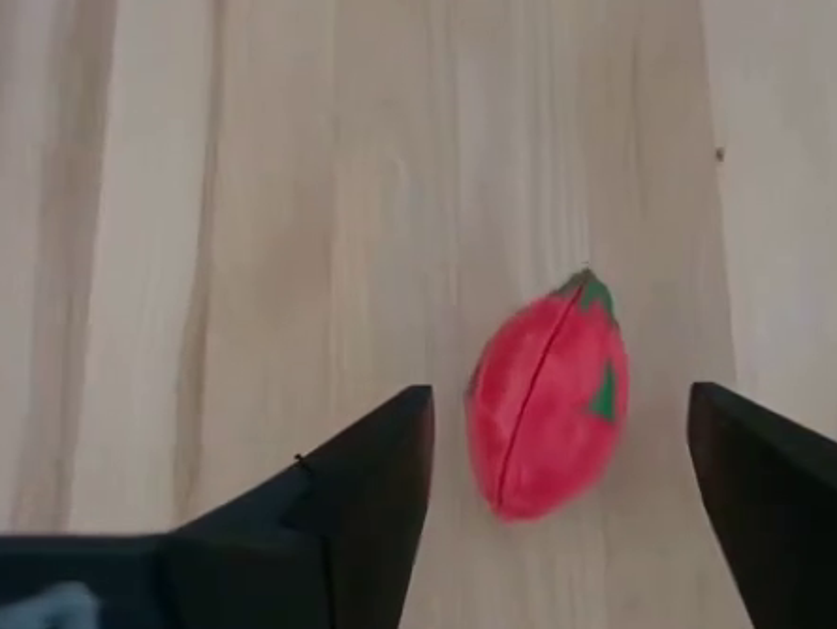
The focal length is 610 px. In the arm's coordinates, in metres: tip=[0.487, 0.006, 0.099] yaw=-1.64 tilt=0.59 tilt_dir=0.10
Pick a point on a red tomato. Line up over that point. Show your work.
Red tomato: at (548, 403)
Where the gripper would land: (562, 419)
Error right in the image ≈ -0.003 m
Error up in the image ≈ 0.005 m
Image right, in the arm's axes = (cos(yaw), sin(yaw)) = (cos(-1.64), sin(-1.64)) = (-0.069, -0.998)
Image up, in the arm's axes = (-sin(yaw), cos(yaw)) = (0.998, -0.069)
Move = error right × image right + error up × image up = -0.003 × (-0.069, -0.998) + 0.005 × (0.998, -0.069) = (0.005, 0.003) m
New position = tip + move = (0.487, 0.006) + (0.005, 0.003) = (0.492, 0.009) m
Length of the move = √(0.005² + 0.003²) = 0.006 m
Lined up already (within 0.02 m)? 0.006 < 0.02, so yes
